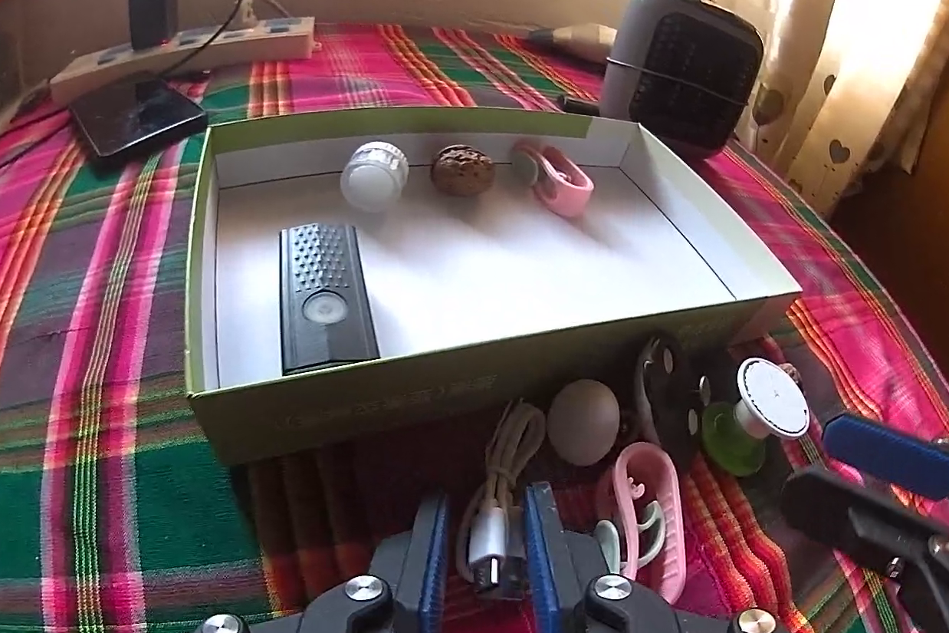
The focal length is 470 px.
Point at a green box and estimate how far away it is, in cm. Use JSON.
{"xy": [408, 393], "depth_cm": 12.2}
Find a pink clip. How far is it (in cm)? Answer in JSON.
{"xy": [648, 515], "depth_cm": 12.4}
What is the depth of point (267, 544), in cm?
11.1
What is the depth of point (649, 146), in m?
0.25
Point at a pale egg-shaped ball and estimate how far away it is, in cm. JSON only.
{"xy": [585, 419], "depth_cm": 13.3}
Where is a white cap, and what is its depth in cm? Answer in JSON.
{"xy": [375, 173], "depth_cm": 17.9}
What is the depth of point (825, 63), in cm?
51.9
